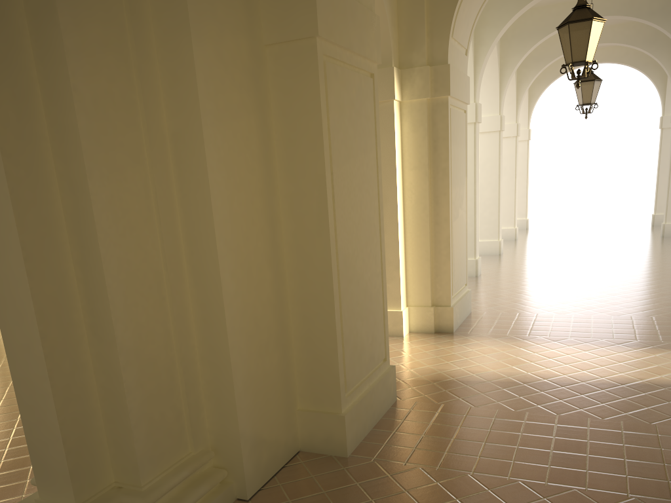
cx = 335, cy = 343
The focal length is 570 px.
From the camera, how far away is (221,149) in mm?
4155

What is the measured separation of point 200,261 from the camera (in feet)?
14.0

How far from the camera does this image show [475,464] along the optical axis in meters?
5.07

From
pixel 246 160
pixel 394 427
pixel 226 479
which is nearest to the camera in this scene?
pixel 246 160

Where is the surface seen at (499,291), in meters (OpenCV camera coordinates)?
(3.50, -1.11, 12.24)

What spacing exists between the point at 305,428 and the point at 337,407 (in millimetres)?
402

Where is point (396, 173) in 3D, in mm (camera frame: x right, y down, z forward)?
(919, -2548, 8607)

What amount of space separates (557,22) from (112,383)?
53.1 ft

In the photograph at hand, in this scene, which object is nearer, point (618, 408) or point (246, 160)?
point (246, 160)

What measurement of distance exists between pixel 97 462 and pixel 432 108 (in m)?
6.97

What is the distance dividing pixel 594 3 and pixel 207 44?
48.8 ft

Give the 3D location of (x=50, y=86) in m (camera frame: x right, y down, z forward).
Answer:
(-1.69, -1.53, 3.41)

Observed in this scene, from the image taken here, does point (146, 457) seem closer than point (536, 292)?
Yes

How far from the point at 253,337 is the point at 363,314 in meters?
1.39

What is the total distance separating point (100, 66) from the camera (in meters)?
3.54

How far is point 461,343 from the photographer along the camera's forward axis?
8684 millimetres

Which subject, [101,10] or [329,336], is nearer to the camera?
[101,10]

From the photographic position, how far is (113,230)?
3702mm

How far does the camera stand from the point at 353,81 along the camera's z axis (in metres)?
5.16

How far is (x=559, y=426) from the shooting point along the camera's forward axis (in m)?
5.69

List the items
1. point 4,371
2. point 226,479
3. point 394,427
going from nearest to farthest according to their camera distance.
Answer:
point 226,479, point 394,427, point 4,371

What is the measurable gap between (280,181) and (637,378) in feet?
15.8

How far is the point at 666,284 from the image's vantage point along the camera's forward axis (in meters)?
11.8
